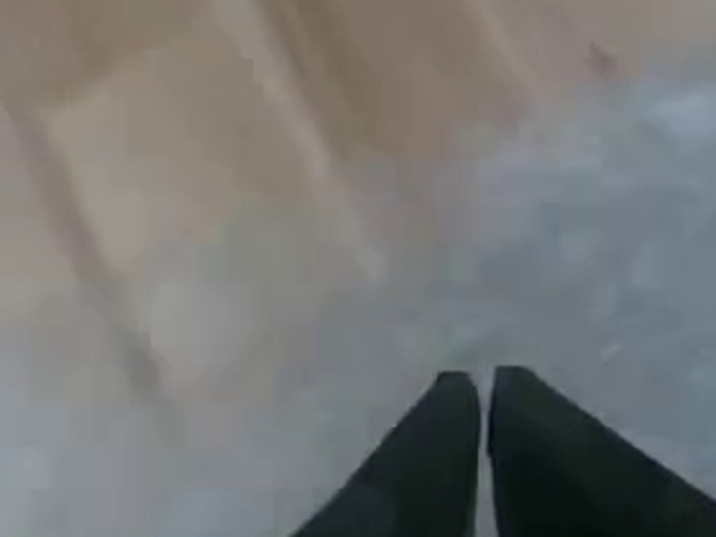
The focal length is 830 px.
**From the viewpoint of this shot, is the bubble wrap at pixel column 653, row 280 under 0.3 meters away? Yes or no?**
Yes

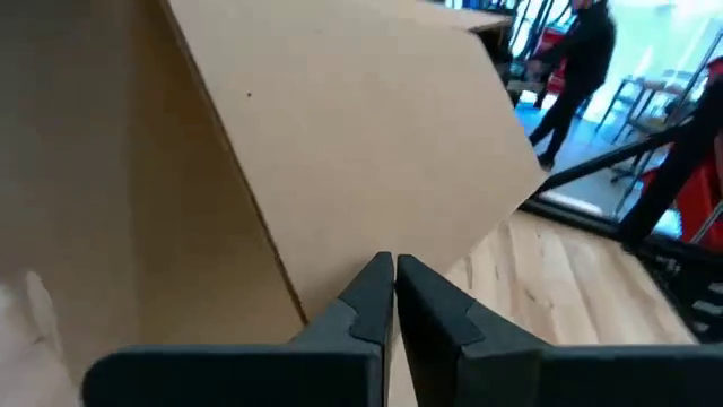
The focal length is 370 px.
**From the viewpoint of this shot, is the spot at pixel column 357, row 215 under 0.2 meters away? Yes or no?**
Yes

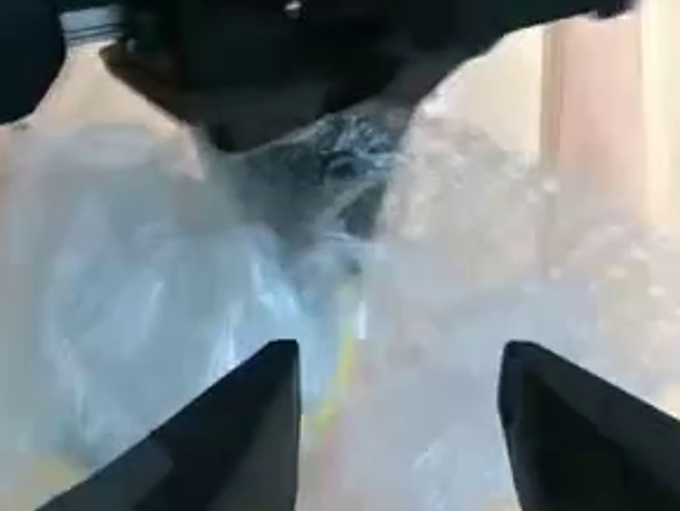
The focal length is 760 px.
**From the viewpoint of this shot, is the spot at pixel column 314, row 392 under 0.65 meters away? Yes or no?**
Yes

